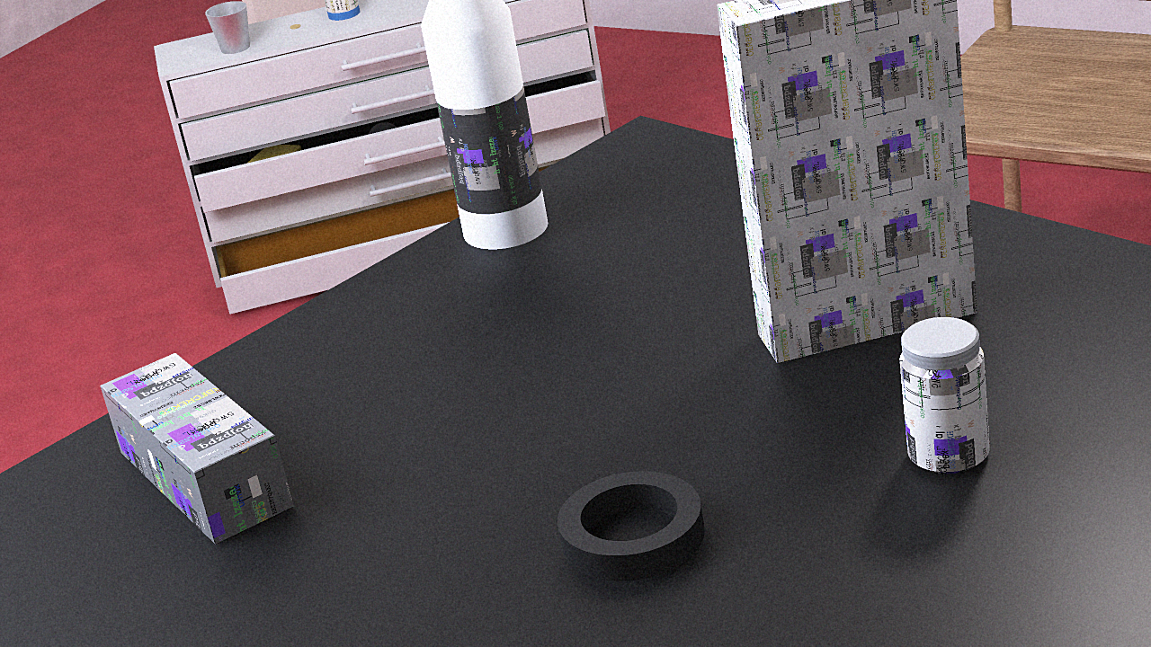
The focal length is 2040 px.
When the box located at (850, 166) and the point at (196, 221) are compared by camera distance, the farther is the point at (196, 221).
When the point at (154, 198) and the jar located at (944, 395) are compared by camera distance, the farther is the point at (154, 198).
When the point at (731, 234) and the point at (838, 92) are compared by camera distance, the farther is the point at (731, 234).
When the point at (815, 624) and the point at (507, 240) are compared by camera distance, the farther is the point at (507, 240).
The real-world distance between the box located at (850, 166) and the jar located at (944, 395) is approximately 25 centimetres.
The camera is separated from the point at (912, 352) by 156 centimetres.
The vector from the point at (815, 624) to the point at (196, 221) has a length of 296 centimetres.
